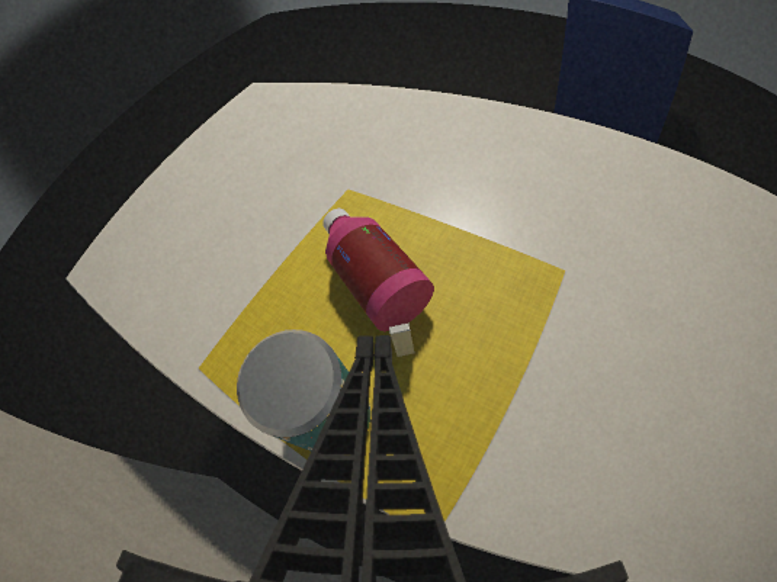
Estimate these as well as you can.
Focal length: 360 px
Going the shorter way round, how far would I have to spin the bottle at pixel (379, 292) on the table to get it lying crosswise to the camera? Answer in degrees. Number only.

57

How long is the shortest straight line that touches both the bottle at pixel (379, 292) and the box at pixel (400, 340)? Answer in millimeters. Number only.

17

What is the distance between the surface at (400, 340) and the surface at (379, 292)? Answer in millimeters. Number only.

44

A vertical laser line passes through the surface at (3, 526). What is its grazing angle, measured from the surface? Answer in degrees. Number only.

0

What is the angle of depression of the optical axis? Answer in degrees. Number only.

58

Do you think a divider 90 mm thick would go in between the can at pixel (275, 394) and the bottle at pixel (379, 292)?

No

